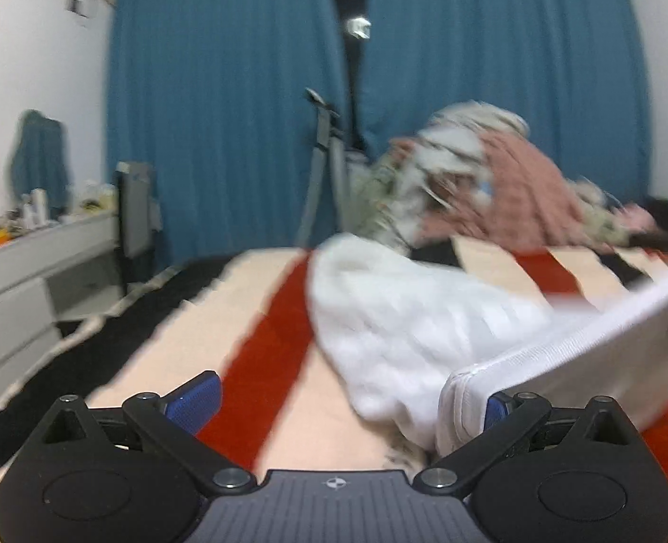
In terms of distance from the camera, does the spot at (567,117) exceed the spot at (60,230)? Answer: yes
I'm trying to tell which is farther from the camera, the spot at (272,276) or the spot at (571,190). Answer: spot at (571,190)
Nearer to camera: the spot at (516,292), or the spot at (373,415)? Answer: spot at (373,415)
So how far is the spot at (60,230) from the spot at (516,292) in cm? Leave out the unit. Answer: 136.6
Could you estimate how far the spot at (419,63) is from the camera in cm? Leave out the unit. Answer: 140.4
